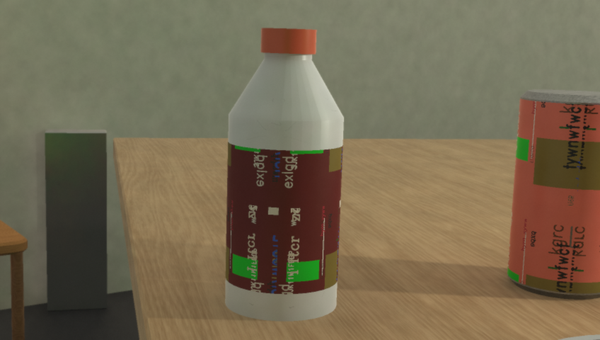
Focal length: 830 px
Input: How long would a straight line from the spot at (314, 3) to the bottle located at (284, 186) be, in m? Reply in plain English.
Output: From the spot at (314, 3) to the bottle located at (284, 186) it is 3.02 metres.
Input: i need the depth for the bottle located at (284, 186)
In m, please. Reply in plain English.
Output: From the viewpoint of this photo, the bottle located at (284, 186) is 0.43 metres away.
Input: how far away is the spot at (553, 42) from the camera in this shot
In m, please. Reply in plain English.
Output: The camera sees the spot at (553, 42) at a depth of 4.24 metres.
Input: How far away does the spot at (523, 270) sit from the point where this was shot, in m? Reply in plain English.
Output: From the viewpoint of this photo, the spot at (523, 270) is 0.51 metres away.
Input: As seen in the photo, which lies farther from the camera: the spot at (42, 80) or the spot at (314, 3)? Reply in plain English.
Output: In this photo, of the spot at (42, 80) and the spot at (314, 3), the more distant one is the spot at (314, 3).
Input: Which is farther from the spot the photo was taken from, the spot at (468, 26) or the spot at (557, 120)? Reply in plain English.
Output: Of the spot at (468, 26) and the spot at (557, 120), the more remote from the camera is the spot at (468, 26).
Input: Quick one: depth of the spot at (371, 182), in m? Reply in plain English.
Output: The distance between the lens and the spot at (371, 182) is 0.89 metres.
